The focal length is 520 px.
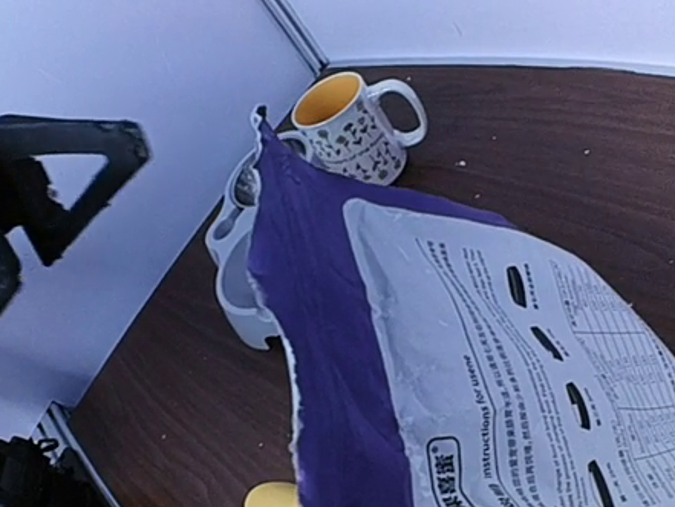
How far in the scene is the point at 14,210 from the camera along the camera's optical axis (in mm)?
186

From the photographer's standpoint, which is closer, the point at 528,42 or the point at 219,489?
the point at 219,489

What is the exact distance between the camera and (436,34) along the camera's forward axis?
0.686m

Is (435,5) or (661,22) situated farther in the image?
(435,5)

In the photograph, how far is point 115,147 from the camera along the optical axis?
176 mm

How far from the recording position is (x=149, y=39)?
2.250ft

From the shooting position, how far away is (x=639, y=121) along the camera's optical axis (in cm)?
45.9

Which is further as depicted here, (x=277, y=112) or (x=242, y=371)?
(x=277, y=112)

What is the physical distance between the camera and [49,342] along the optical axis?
66.9cm

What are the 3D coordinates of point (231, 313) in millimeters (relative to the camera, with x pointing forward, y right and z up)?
(524, -108, -61)

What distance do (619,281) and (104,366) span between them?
64.6 cm

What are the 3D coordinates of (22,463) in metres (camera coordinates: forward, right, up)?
(0.448, -0.333, -0.221)

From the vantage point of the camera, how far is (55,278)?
2.171 feet

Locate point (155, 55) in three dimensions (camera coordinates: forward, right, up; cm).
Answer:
(70.1, -26.9, 29.3)

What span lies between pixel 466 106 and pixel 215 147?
0.404 meters

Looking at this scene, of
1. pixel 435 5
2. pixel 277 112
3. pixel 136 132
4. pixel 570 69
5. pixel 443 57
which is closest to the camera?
pixel 136 132

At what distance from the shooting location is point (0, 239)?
0.097 meters

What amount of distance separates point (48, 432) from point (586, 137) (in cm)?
80.3

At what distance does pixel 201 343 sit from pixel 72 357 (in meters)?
0.258

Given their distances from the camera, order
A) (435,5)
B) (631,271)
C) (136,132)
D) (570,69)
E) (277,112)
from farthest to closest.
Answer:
(277,112), (435,5), (570,69), (631,271), (136,132)

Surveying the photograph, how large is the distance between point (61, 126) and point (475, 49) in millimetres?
622

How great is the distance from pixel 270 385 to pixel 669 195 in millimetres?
425

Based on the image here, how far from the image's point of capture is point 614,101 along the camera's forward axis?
19.32 inches
